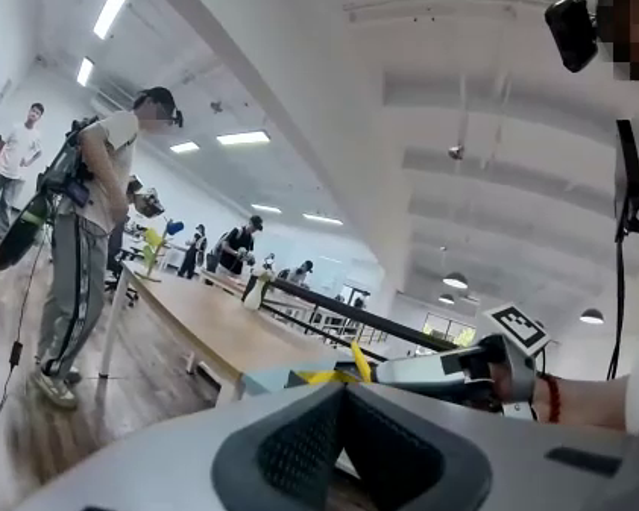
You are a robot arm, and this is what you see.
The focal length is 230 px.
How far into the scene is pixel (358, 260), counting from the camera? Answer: ~547.8 centimeters
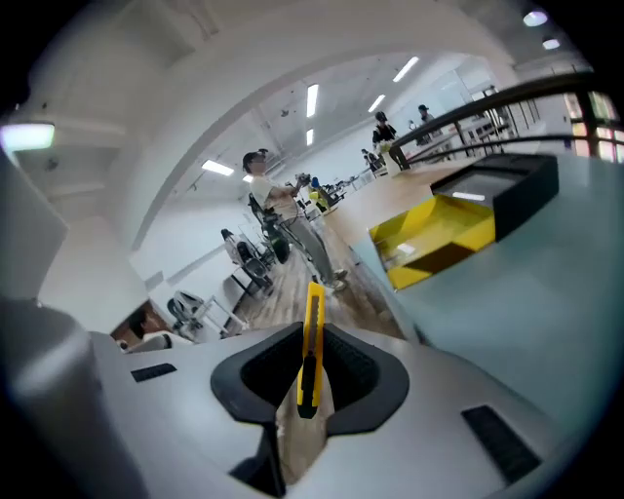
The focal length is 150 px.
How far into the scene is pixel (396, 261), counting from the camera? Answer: ~27.5 centimeters
